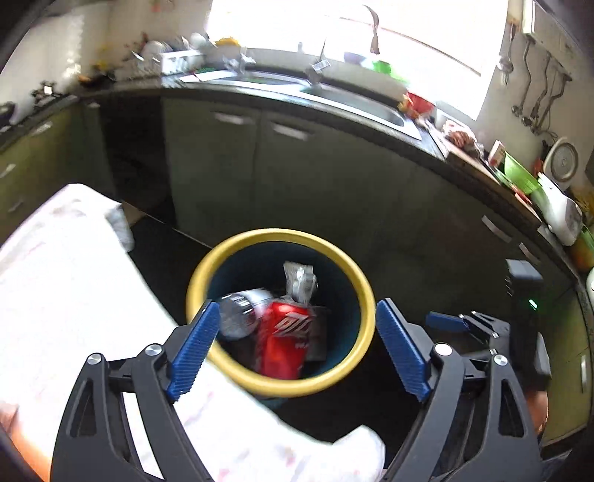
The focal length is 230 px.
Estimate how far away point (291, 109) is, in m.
0.477
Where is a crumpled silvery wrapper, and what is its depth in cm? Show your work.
Pixel: (299, 280)
Edge pixels: (285, 284), (316, 281)
Size in pixels = √((316 - 285)² + (284 - 281)²) = 31 px
Real size ≈ 4.5 cm
Distance = focal length × real size / size in pixels = 230 × 4.5 / 31 = 33.4 cm
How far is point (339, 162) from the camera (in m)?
0.529
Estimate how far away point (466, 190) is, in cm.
43.0
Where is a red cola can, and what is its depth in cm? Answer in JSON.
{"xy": [284, 341], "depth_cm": 27.7}
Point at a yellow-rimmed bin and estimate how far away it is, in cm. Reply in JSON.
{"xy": [366, 300], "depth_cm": 28.4}
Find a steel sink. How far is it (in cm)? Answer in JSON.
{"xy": [371, 106], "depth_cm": 71.2}
